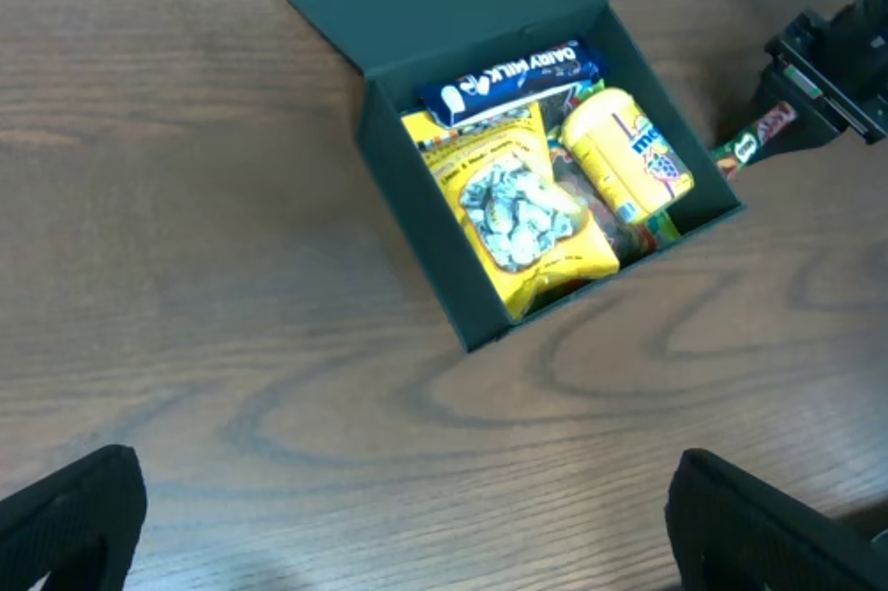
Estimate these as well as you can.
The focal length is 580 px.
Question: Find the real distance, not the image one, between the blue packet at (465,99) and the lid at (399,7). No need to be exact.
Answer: 12 centimetres.

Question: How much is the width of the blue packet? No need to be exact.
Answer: 3 centimetres.

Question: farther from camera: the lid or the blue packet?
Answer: The lid.

